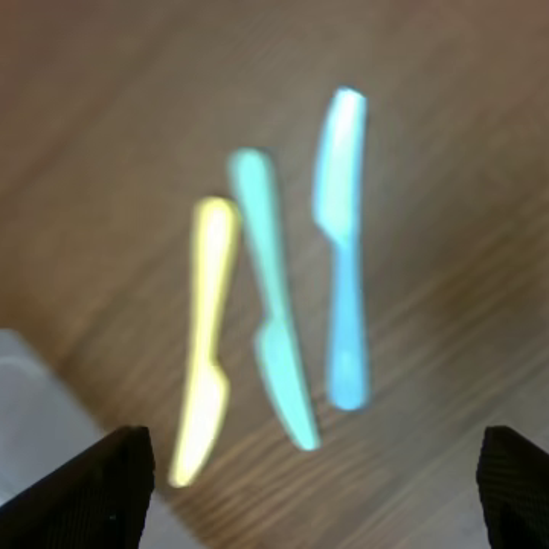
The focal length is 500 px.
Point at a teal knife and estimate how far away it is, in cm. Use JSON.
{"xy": [252, 168], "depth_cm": 27.8}
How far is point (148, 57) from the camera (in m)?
0.28
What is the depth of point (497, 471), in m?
0.09
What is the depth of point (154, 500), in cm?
31.6
